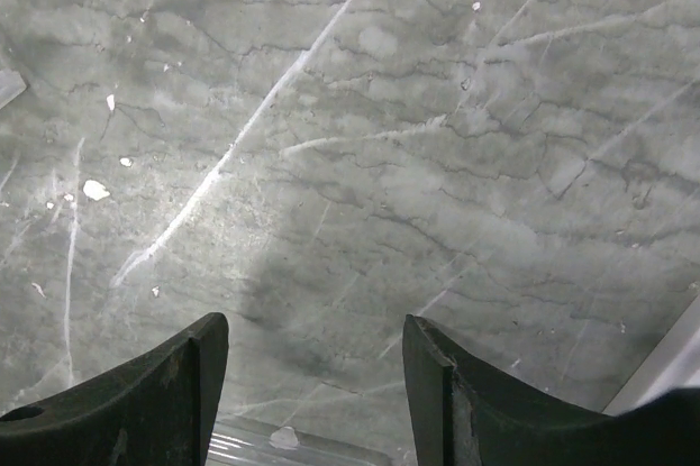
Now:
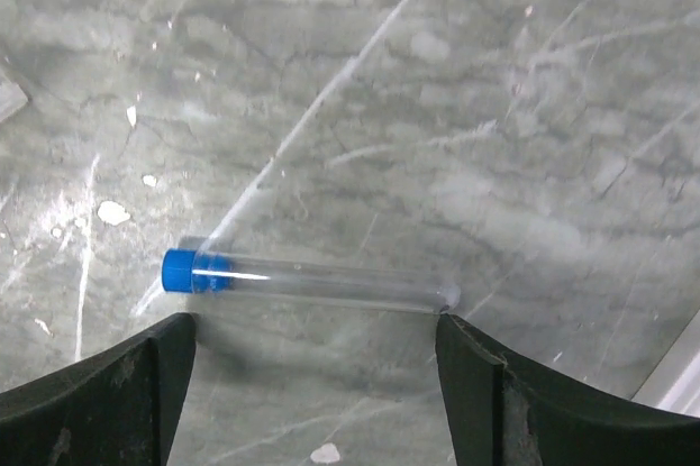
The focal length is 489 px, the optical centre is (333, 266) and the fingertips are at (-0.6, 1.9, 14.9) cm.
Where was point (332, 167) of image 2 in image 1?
[287, 156]
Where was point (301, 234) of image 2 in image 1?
[258, 219]
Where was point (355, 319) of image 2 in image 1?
[310, 306]
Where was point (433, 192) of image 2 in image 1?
[383, 185]
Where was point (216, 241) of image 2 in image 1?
[183, 222]
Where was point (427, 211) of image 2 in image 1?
[378, 204]
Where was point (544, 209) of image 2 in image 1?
[497, 208]
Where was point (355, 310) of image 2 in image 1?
[310, 297]
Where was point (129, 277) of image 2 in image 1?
[109, 250]
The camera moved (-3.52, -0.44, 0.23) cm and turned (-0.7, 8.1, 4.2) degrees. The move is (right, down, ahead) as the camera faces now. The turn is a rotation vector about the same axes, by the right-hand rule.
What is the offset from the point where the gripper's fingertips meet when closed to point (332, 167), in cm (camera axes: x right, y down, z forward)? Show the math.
Same point in image 1: (287, 156)
Lens distortion: small
With the camera's turn undone = (287, 156) rotated by (0.7, -8.1, -4.2) degrees = (207, 153)
Disparity in x = 207 - 332 = -125 px
Pixels from centre = 207 - 333 = -126 px
Depth = (focal length * move right - pixels from centre * move ahead) / disparity = (489 * (-3.52) - (-126) * 0.23) / (-125) = (-1721.28 - (-28.98)) / (-125) = -1692.3 / (-125) = 13.5 cm
Right of the camera = (x - centre x) * depth / focal length = (332 - 333) * 13.5 / 489 = 0.0 cm
Down from the camera = (y - centre y) * depth / focal length = (167 - 266) * 13.5 / 489 = -2.7 cm
From the fingertips = (right, down, depth) - fingertips = (0.0, -2.7, 13.5) - (-0.6, 1.9, 14.9) = (0.6, -4.6, -1.4) cm
Between the fingers? no
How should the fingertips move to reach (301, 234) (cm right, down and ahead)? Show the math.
Same point in image 1: (258, 219)
Lens distortion: small
With the camera's turn undone = (258, 219) rotated by (0.7, -8.1, -4.2) degrees = (181, 220)
Disparity in x = 181 - 301 = -120 px
Pixels from centre = 181 - 333 = -152 px
Depth = (focal length * move right - pixels from centre * move ahead) / disparity = (489 * (-3.52) - (-152) * 0.23) / (-120) = (-1721.28 - (-34.96)) / (-120) = -1686.32 / (-120) = 14.1 cm
Right of the camera = (x - centre x) * depth / focal length = (301 - 333) * 14.1 / 489 = -0.9 cm
Down from the camera = (y - centre y) * depth / focal length = (234 - 266) * 14.1 / 489 = -0.9 cm
From the fingertips = (right, down, depth) - fingertips = (-0.9, -0.9, 14.1) - (-0.6, 1.9, 14.9) = (-0.3, -2.8, -0.8) cm
Between the fingers? no
